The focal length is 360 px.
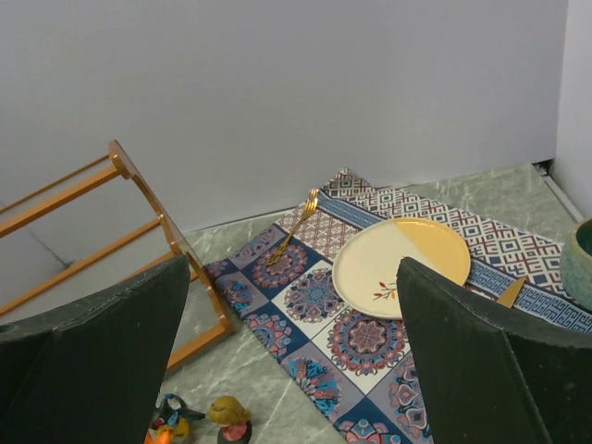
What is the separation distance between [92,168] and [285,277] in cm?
35.0

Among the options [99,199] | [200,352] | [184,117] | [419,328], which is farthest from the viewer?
[99,199]

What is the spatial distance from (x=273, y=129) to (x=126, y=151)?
325 millimetres

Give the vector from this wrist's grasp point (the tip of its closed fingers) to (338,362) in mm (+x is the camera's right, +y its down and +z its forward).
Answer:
(51, 169, 329)

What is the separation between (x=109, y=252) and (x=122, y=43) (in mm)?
368

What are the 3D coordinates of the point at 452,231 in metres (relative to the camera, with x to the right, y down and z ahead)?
(0.236, 0.019, 0.572)

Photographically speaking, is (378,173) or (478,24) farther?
(378,173)

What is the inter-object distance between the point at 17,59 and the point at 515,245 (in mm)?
912

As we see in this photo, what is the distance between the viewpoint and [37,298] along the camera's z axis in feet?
1.861

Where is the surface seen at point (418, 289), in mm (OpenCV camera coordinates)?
(38, 23, 121)

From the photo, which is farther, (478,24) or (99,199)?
(99,199)

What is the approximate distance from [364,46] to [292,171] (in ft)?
0.952

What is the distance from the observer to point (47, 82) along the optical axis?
68.7 cm

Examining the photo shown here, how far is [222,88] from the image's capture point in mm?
676

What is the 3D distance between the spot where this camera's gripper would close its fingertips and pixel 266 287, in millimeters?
501

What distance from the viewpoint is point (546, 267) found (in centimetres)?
48.2

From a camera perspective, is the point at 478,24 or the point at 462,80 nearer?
the point at 478,24

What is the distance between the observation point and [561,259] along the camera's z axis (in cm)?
43.3

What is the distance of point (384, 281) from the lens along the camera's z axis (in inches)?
21.59

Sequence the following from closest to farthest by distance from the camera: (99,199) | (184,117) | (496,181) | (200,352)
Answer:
(200,352) → (496,181) → (184,117) → (99,199)

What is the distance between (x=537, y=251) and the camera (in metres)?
0.507

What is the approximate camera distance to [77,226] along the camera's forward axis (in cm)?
91.7

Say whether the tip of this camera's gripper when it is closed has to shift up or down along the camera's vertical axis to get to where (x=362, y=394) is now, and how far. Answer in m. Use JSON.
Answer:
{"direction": "down", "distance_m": 0.191}

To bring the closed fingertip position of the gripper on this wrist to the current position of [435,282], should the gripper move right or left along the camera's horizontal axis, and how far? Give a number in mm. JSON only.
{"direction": "right", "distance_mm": 45}

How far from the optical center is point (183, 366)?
0.563 meters

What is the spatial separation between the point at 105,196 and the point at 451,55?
0.788 meters

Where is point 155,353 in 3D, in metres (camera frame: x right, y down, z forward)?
(-0.048, 0.044, 0.118)
